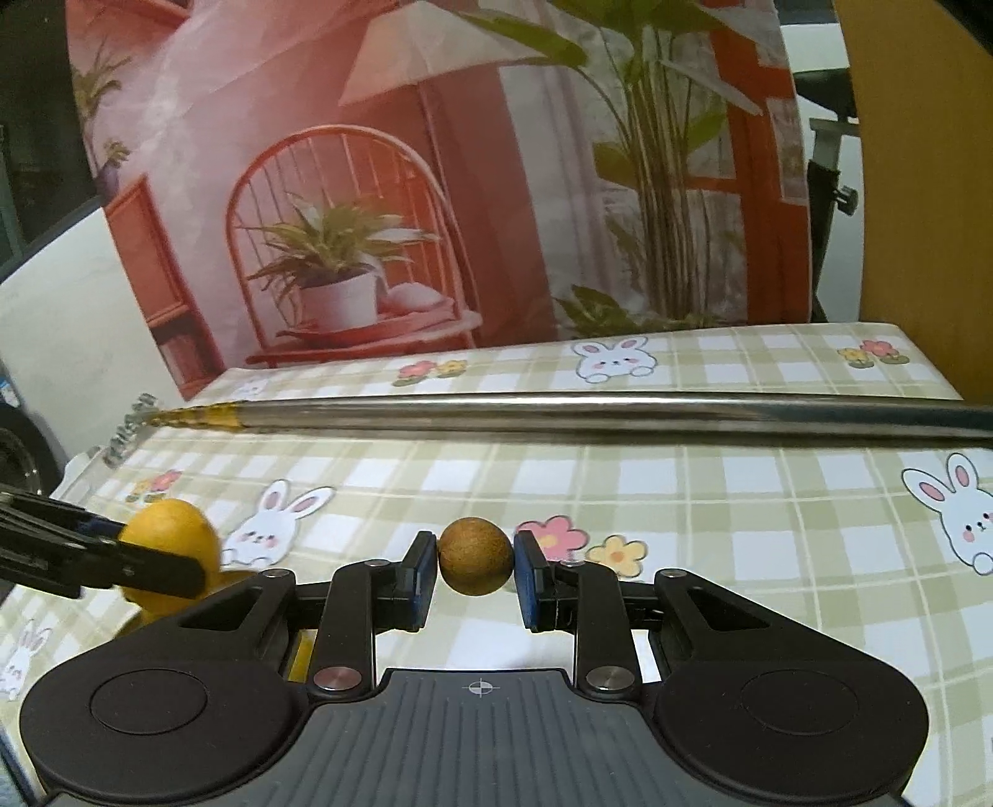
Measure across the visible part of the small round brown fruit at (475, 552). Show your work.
Real size ≈ 2.4 cm
Opposite edges: (472, 517), (479, 595)
Apparent size = √((479 − 472)² + (595 − 517)²) = 78 px
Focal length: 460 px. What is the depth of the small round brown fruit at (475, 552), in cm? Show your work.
Distance from the camera = focal length × real size / apparent size = 460 × 2.4 / 78 = 14.2 cm
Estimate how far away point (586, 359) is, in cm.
41.5
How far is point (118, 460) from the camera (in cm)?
57.7
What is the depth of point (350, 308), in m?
0.720
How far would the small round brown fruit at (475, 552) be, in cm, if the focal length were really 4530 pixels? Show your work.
Distance from the camera = focal length × real size / apparent size = 4530 × 2.4 / 78 = 139.4 cm
